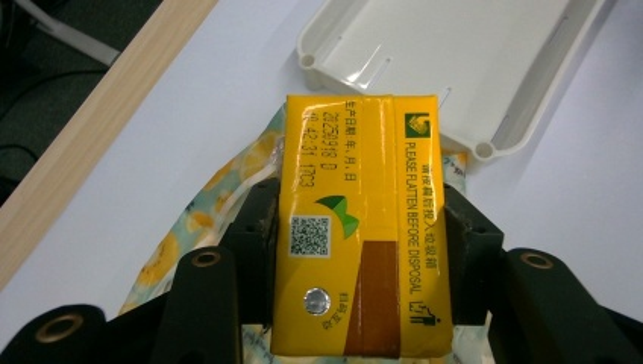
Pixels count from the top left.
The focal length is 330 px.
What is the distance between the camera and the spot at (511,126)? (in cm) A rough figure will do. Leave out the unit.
27
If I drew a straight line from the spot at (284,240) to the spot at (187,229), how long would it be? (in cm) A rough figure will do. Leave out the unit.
22
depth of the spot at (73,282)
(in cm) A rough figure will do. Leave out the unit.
30
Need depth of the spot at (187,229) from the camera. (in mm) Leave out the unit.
274
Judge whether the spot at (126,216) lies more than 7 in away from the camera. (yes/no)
yes
